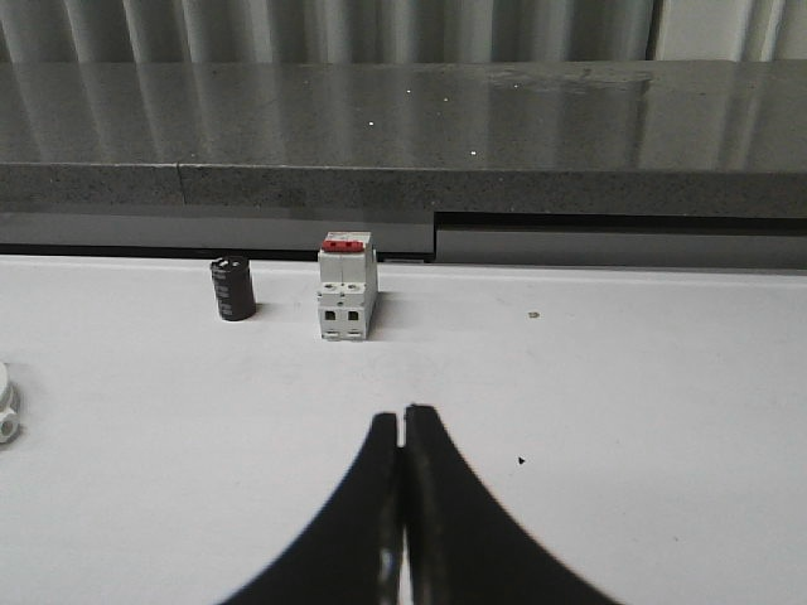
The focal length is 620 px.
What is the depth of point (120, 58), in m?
1.12
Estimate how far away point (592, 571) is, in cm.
29.6
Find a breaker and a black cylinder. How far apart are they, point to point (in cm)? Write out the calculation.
Breaker: pixel (348, 270), depth ≈ 46.1 cm
Black cylinder: pixel (231, 270), depth ≈ 48.5 cm
Gap in the image plane ≈ 9.3 cm
Depth gap = 48.5 - 46.1 = 2.4 cm
Total distance = √(gap in the image plane² + depth gap²) = √(9.3² + 2.4²) = 9.6 cm
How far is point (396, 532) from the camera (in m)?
0.08
